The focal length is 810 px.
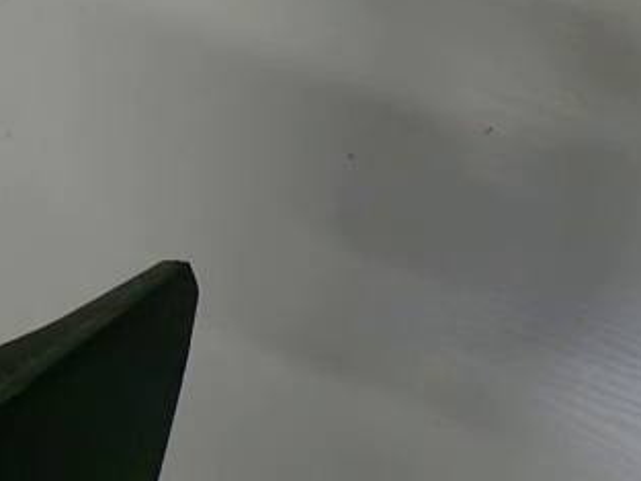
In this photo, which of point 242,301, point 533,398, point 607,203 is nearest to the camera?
point 607,203

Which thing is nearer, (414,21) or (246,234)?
(414,21)

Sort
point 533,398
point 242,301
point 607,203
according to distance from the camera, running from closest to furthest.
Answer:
1. point 607,203
2. point 533,398
3. point 242,301

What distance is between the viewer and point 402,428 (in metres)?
0.253

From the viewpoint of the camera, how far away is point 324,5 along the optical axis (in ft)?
0.738

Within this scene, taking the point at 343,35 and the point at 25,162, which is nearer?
the point at 343,35

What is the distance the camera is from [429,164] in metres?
0.227

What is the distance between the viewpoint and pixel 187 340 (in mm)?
154

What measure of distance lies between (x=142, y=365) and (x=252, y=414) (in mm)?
145

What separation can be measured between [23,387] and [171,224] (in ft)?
0.551

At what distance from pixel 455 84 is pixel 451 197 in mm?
32

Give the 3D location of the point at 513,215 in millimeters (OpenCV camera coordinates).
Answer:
(54, -7, 222)

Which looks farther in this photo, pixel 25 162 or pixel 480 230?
pixel 25 162

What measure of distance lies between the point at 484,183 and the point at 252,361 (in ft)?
0.314

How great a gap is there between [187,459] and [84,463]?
0.589ft

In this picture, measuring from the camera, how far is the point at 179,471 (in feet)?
0.944

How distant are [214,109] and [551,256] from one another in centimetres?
10.9

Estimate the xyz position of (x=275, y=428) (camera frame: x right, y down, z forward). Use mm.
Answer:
(-13, 60, 269)

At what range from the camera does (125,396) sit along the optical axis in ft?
0.407

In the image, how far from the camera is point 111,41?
0.253 m

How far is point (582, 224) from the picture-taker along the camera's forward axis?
0.215m

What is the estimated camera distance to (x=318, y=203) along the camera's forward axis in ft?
0.795

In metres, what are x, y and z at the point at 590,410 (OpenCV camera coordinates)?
(0.078, 0.049, 0.229)
